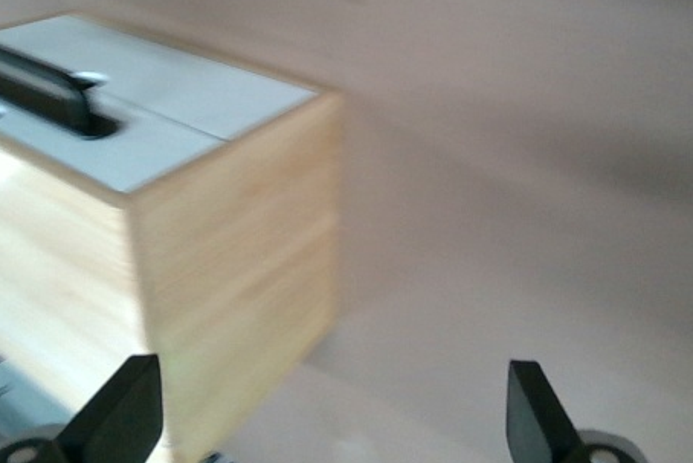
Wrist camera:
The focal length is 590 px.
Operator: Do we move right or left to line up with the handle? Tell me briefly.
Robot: Left.
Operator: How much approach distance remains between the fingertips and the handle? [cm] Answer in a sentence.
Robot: That'd be 26.2 cm.
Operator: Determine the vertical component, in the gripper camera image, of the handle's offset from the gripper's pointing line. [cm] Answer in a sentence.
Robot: Offset is 8.5 cm up.
